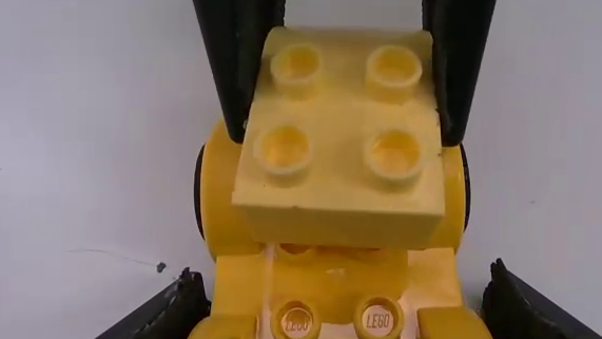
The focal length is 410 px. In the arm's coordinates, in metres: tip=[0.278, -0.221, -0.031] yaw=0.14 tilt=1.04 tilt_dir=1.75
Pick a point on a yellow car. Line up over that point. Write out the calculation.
Yellow car: pixel (341, 284)
Where the gripper would land: (342, 295)
Offset right in the picture: about 0.000 m
Offset up in the picture: about -0.001 m
Picture right, in the arm's axes = (cos(yaw), sin(yaw)) = (cos(0.14), sin(0.14)) = (0.990, 0.140)
Picture up, in the arm's axes = (-sin(yaw), cos(yaw)) = (-0.140, 0.990)
Move = offset right * picture right + offset up * picture up = 0.000 * (0.990, 0.140) + (-0.001) * (-0.140, 0.990) = (0.000, -0.001) m
Target = tip + move = (0.278, -0.221) + (0.000, -0.001) = (0.278, -0.222) m
Distance to move = sqrt(0.000^2 + (-0.001)^2) = 0.001 m
Lined up before the move (within 0.02 m)? 0.001 < 0.02, so yes
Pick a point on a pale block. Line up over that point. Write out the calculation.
Pale block: pixel (338, 131)
Where the gripper would land: (342, 295)
Offset right in the picture: about 0.002 m
Offset up in the picture: about 0.019 m
Picture right, in the arm's axes = (cos(yaw), sin(yaw)) = (cos(0.14), sin(0.14)) = (0.990, 0.140)
Picture up, in the arm's axes = (-sin(yaw), cos(yaw)) = (-0.140, 0.990)
Move = offset right * picture right + offset up * picture up = 0.002 * (0.990, 0.140) + 0.019 * (-0.140, 0.990) = (-0.001, 0.019) m
Target = tip + move = (0.278, -0.221) + (-0.001, 0.019) = (0.277, -0.202) m
Distance to move = sqrt((-0.001)^2 + 0.019^2) = 0.019 m
Lined up before the move (within 0.02 m)? 0.019 < 0.02, so yes
